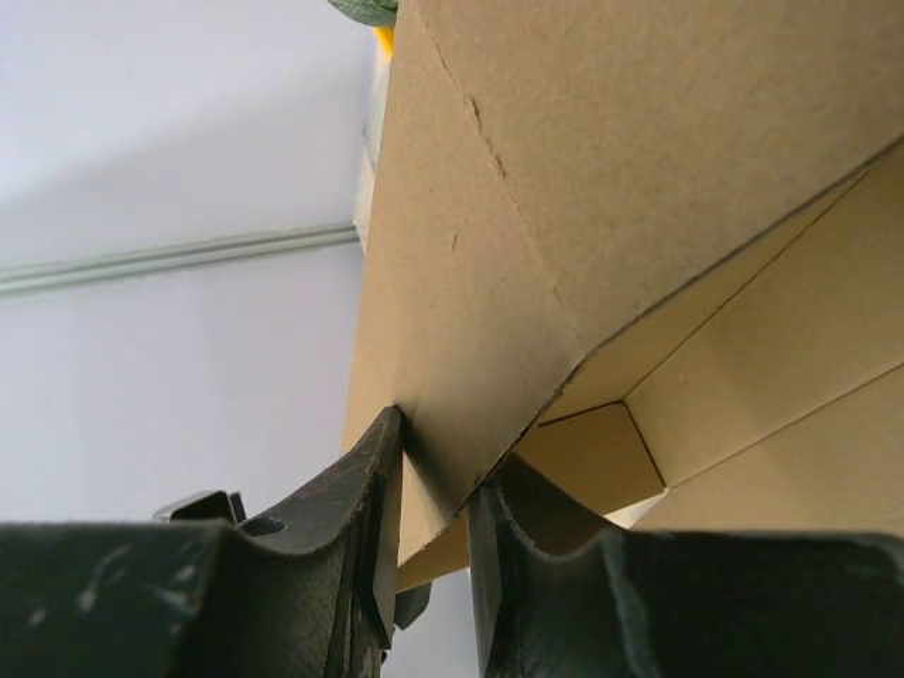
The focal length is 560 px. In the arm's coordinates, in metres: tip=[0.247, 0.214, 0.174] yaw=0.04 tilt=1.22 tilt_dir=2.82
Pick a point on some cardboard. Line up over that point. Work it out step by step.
Cardboard: pixel (601, 168)
Going straight down, the gripper lands at: (857, 319)
Offset right in the image ≈ 0.050 m (as if seen from straight overhead; perspective puts the point's pixel left of the landing spot)
Offset up in the image ≈ 0.077 m
Image right, in the arm's axes = (cos(yaw), sin(yaw)) = (cos(0.04), sin(0.04)) = (0.999, 0.040)
Image up, in the arm's axes = (-sin(yaw), cos(yaw)) = (-0.040, 0.999)
Move = offset right · image right + offset up · image up = 0.050 · (0.999, 0.040) + 0.077 · (-0.040, 0.999) = (0.047, 0.079) m
Target = tip + move = (0.247, 0.214) + (0.047, 0.079) = (0.294, 0.293) m
Length of the move = √(0.047² + 0.079²) = 0.092 m
Lined up to begin with (within 0.02 m)? 0.092 ≥ 0.02, so no
